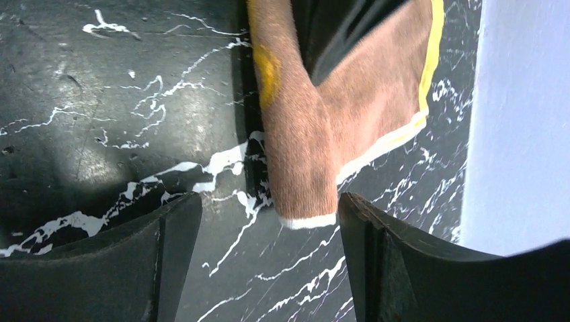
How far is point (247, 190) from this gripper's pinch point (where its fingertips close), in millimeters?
34

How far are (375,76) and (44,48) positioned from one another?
20.3cm

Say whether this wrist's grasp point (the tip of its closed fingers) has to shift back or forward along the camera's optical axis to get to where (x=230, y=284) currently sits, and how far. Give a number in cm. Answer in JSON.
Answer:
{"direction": "forward", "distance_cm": 3.2}

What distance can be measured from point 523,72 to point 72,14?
606 mm

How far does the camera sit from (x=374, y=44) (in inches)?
8.92

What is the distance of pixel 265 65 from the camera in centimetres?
15.7

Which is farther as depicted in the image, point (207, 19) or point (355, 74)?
point (355, 74)

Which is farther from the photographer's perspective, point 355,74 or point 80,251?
point 355,74

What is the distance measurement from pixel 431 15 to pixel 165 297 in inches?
11.33

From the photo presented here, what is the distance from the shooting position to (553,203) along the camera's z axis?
0.491 meters

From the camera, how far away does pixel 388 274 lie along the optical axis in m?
0.083

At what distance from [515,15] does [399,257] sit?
1.904 ft

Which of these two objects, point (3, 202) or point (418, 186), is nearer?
point (3, 202)

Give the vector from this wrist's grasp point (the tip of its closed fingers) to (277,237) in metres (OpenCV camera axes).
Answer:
(0.003, 0.035, 0.057)

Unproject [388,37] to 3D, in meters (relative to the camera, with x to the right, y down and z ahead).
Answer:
(0.084, -0.104, 0.236)

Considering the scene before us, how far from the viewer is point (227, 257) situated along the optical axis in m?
0.177

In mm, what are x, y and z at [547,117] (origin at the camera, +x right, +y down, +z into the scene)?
(426, -76, 468)

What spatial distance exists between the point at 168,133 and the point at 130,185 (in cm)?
2.9

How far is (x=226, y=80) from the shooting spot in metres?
0.158

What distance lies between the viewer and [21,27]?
3.89 inches

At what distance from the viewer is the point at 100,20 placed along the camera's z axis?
11.4cm

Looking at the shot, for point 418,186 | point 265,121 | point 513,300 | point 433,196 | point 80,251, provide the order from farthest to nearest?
point 433,196
point 418,186
point 265,121
point 80,251
point 513,300

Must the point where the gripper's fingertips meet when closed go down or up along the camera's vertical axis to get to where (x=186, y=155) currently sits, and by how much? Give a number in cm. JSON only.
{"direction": "up", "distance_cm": 2.1}

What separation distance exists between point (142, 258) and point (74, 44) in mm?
86

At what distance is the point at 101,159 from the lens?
0.399ft

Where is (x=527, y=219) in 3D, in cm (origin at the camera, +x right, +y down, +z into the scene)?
(44.0, 10.1, 52.2)

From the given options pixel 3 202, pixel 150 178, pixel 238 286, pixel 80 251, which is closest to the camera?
pixel 80 251
